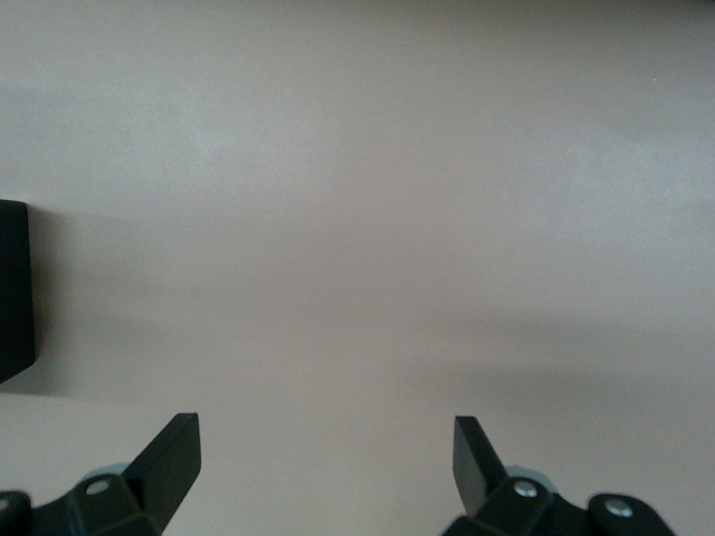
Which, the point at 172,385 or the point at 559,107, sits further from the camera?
the point at 172,385

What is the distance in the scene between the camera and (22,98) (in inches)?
21.19

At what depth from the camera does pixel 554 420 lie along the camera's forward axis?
0.567 meters

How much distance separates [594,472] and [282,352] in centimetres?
44.8

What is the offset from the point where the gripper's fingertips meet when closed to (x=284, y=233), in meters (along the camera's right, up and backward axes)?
(-0.085, 0.105, -0.385)

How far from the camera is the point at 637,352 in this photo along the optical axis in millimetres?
551

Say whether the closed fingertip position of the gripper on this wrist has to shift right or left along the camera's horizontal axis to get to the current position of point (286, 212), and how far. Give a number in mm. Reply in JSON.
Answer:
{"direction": "left", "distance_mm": 82}

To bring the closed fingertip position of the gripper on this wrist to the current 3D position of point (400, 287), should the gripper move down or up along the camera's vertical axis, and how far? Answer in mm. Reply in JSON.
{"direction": "up", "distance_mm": 37}

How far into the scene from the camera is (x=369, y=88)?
0.521 meters

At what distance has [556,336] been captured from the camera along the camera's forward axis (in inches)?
21.73

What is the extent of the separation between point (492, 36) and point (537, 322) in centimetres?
35.4

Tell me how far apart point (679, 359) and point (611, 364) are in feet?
0.283

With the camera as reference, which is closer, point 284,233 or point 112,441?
point 284,233

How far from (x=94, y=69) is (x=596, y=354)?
0.728 meters

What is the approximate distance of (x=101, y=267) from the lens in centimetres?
56.3

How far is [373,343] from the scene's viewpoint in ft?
1.845

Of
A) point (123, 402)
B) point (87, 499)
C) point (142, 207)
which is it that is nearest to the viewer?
point (87, 499)

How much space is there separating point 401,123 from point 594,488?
1.789 feet

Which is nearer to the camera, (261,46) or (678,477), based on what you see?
(261,46)

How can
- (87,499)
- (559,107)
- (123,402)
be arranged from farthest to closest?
(123,402) > (559,107) > (87,499)

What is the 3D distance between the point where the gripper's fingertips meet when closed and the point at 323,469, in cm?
47.7

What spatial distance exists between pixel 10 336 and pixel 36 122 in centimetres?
27.1

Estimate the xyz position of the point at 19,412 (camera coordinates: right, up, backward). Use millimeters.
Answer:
(-472, -198, -594)

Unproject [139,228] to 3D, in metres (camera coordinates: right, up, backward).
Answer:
(-0.285, 0.053, -0.555)

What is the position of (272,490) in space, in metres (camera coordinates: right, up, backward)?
(-0.122, -0.306, -0.595)

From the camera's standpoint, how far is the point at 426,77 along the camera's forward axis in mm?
517

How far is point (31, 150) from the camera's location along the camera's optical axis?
0.546 meters
